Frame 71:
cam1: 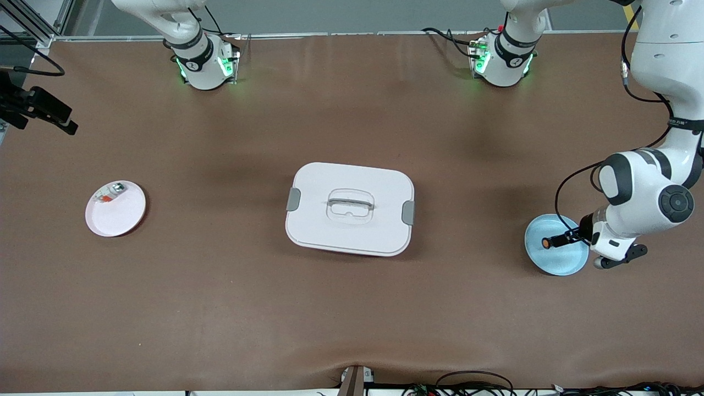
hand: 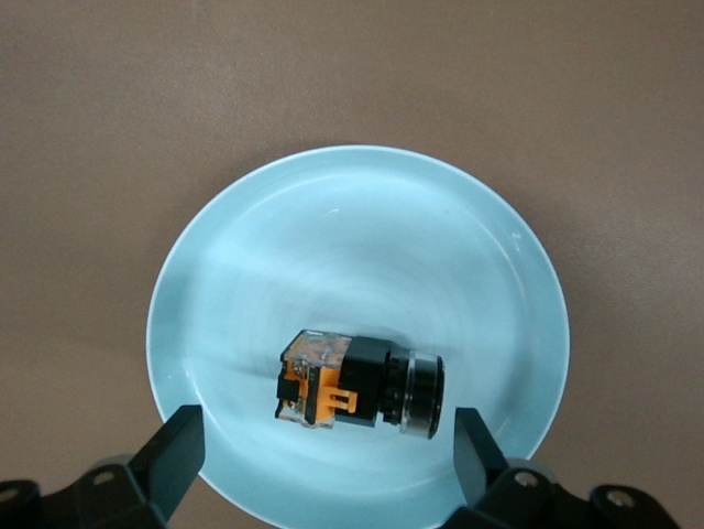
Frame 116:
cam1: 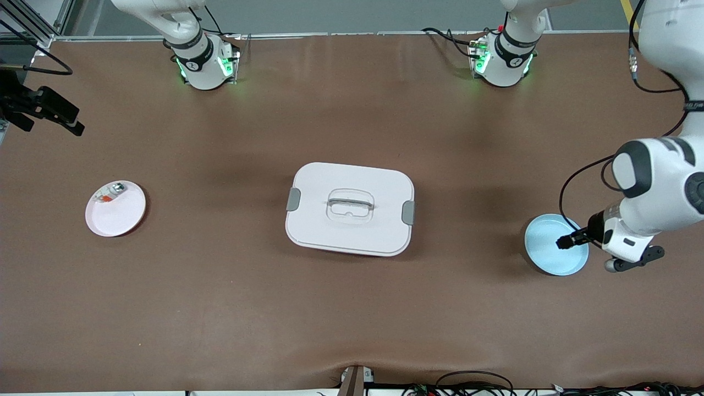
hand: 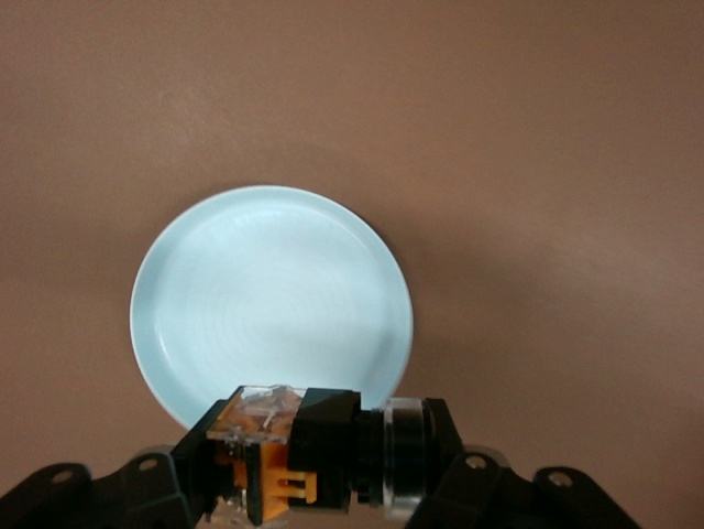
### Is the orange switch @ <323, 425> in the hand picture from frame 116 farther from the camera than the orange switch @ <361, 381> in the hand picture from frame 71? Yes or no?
No.

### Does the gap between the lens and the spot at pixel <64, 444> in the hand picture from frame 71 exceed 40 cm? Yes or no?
No.

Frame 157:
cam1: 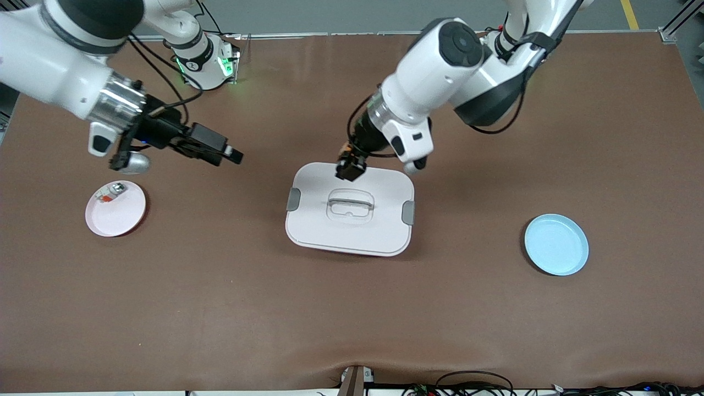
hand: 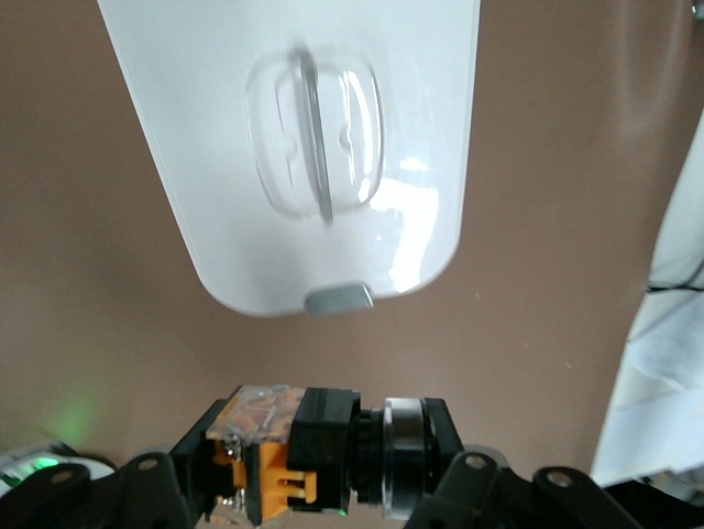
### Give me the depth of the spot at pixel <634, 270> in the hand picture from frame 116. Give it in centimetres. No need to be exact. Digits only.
31

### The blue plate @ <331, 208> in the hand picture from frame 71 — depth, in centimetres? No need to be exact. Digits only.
18

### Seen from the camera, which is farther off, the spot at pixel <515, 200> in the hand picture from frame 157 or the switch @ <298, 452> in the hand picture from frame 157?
spot at pixel <515, 200> in the hand picture from frame 157

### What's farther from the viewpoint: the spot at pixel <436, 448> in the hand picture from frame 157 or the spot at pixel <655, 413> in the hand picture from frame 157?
spot at pixel <655, 413> in the hand picture from frame 157

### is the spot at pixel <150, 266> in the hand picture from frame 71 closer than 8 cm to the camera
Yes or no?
No.

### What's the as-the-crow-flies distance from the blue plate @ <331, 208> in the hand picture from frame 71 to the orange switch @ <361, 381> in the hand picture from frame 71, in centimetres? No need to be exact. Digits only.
7

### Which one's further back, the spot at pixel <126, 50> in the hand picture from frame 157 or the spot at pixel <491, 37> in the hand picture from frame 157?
spot at pixel <491, 37> in the hand picture from frame 157

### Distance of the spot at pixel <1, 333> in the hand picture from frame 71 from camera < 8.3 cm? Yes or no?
No.

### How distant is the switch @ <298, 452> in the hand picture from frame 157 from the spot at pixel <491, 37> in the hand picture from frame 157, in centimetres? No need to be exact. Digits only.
45

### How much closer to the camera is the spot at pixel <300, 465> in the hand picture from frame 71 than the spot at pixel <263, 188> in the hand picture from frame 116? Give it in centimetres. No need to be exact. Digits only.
5

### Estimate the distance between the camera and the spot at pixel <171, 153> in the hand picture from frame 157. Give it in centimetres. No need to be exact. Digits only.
30

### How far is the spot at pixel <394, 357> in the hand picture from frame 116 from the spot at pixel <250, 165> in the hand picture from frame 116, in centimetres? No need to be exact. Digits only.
16

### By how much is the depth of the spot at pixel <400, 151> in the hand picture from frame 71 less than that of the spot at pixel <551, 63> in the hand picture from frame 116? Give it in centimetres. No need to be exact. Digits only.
11

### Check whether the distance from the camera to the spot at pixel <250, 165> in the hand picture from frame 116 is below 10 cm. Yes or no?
No.

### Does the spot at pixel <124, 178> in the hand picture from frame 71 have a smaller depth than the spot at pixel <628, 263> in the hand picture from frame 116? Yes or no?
Yes.

